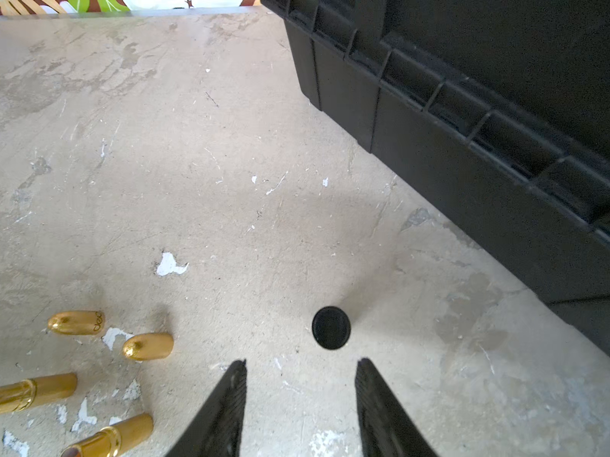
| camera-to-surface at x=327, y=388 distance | 19.1 cm |
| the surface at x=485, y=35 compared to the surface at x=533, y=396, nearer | The surface at x=485, y=35 |
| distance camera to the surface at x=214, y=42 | 33.3 cm |
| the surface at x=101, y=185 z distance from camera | 28.0 cm |
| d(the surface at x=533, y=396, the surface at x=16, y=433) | 39.8 cm |
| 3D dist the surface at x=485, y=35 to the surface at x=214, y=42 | 33.5 cm |
